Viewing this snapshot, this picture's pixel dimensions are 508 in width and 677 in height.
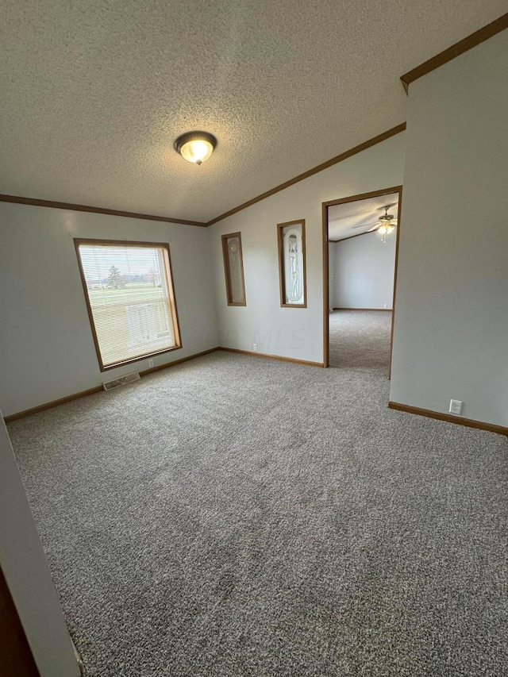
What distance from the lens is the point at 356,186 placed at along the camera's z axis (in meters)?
3.12

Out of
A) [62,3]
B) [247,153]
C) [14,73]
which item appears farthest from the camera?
[247,153]

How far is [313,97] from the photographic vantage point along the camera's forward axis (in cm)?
215

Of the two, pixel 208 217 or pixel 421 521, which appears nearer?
pixel 421 521

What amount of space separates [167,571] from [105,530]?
0.50 m

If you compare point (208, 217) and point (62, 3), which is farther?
point (208, 217)

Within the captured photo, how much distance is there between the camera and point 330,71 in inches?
76.0

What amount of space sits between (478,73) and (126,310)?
4.18m

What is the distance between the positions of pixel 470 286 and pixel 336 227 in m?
4.96

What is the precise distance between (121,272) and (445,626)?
428 cm

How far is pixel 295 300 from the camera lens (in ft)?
13.3

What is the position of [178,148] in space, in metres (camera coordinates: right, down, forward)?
(-0.69, -1.74, 2.45)

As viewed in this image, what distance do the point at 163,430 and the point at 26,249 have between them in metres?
2.44

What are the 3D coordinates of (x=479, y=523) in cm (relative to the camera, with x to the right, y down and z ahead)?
(122, 100, 145)

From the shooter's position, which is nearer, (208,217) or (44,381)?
(44,381)

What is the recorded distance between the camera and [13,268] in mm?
2793

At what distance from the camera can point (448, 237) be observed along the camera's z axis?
83.1 inches

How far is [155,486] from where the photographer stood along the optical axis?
1863mm

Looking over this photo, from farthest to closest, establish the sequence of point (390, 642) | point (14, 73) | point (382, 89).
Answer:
point (382, 89), point (14, 73), point (390, 642)

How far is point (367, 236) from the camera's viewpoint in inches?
321

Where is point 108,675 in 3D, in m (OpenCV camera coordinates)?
(-0.53, 1.22, 0.96)

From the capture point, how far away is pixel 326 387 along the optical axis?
3.20m

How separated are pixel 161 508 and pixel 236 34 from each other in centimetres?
291
